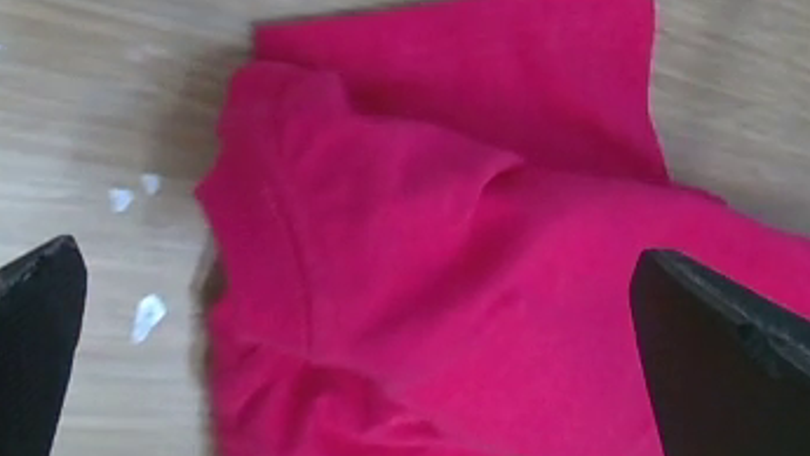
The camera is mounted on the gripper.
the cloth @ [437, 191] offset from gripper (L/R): Right 0.019 m
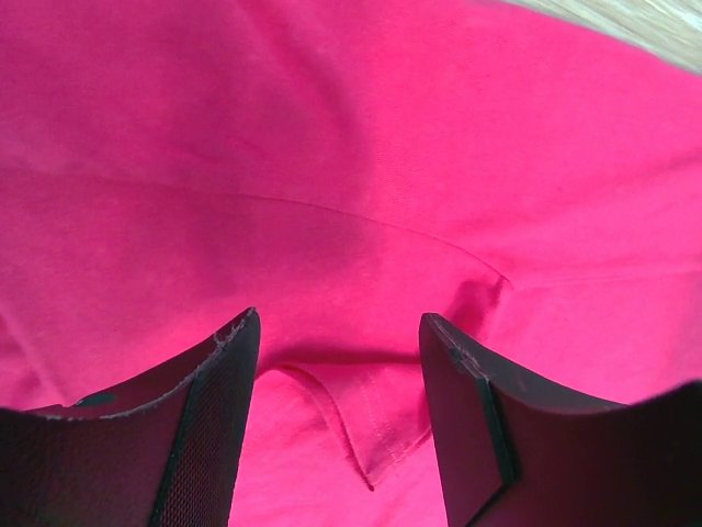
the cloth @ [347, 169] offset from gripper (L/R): Right 0.002 m
